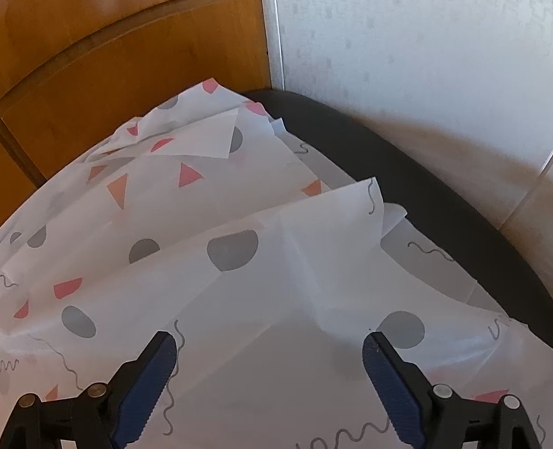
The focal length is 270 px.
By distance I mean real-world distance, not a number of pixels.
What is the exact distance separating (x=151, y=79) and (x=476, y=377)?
1.507ft

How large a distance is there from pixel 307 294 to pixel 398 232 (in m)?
0.11

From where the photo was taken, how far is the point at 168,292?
0.517ft

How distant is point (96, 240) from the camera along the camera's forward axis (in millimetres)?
223

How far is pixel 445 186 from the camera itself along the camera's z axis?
0.837 ft

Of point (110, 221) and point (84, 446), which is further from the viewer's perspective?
point (110, 221)

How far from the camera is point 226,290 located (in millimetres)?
160

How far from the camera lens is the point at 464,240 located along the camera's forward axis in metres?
0.21

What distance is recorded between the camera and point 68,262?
20.9cm

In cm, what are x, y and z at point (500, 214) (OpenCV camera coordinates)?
(24.4, -2.0, 22.4)

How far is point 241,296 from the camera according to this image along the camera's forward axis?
162 mm

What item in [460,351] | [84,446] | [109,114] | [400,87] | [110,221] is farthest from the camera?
[109,114]

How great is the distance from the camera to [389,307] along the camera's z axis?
0.14 m

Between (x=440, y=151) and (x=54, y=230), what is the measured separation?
41.5 centimetres

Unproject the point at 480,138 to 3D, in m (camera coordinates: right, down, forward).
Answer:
(0.203, -0.094, 0.209)

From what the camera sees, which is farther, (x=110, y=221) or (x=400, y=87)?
(x=400, y=87)

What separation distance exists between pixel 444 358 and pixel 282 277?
0.12 meters

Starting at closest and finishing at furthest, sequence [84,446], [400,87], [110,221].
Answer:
[84,446] < [110,221] < [400,87]

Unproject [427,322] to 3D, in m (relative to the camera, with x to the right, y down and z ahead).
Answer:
(0.090, 0.055, 0.136)

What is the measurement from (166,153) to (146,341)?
0.570 feet

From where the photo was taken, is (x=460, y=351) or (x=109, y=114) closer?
(x=460, y=351)

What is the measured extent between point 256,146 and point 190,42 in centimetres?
19.7

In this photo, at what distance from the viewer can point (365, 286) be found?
0.519 feet
